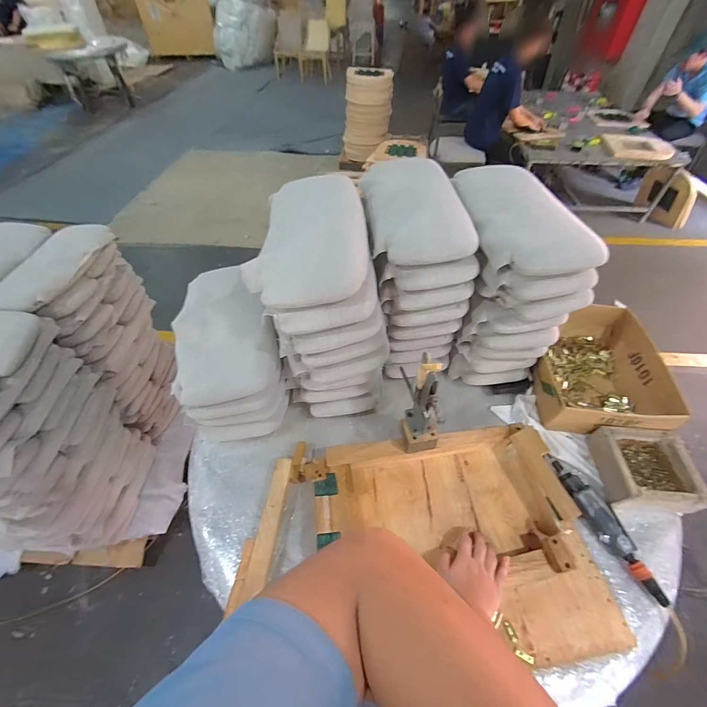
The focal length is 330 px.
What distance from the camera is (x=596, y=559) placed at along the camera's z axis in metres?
0.688

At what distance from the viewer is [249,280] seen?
0.640m

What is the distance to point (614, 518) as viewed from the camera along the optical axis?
69.3 cm

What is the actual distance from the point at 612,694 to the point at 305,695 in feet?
2.365

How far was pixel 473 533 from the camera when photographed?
671mm

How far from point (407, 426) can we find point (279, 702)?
24.30 inches

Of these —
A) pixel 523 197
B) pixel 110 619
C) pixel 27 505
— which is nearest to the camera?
pixel 523 197

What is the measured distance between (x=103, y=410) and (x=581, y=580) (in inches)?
56.00

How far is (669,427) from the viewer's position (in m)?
0.763

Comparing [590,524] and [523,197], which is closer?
[590,524]

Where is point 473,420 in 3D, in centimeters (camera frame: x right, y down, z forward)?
(32.4, 18.2, 90.0)

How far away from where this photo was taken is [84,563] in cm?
135.9

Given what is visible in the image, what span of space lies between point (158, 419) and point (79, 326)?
62.7cm

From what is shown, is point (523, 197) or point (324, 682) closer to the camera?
point (324, 682)

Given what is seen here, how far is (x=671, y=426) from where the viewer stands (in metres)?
0.761

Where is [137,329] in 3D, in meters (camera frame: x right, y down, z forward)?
(-0.881, -0.097, 1.358)

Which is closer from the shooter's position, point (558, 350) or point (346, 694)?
point (346, 694)

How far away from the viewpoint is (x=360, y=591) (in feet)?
0.687

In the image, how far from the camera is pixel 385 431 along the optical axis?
0.884m

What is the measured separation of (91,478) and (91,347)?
453mm

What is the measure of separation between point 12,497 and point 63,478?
0.421 ft

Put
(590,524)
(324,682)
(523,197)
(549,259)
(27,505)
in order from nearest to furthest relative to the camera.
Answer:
(324,682) < (549,259) < (590,524) < (523,197) < (27,505)

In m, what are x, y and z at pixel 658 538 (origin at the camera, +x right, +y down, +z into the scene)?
(0.643, 0.391, 0.703)
